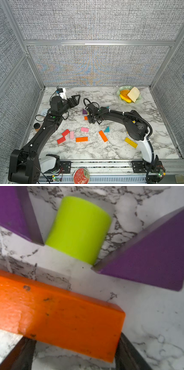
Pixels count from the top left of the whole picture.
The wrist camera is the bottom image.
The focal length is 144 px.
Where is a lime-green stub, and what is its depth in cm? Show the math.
Position in the image: (78, 227)
Edges: (55, 218), (104, 239)
Size in the image = sqrt((104 - 55)^2 + (239 - 218)^2) = 53 px
True size ≈ 3.2 cm
Distance = focal length * true size / size in the image = 144 * 3.2 / 53 = 8.7 cm
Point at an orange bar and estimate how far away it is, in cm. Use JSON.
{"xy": [47, 312], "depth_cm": 8.2}
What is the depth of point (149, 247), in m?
0.067
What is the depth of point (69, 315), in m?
0.082
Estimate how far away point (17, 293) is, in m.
0.082
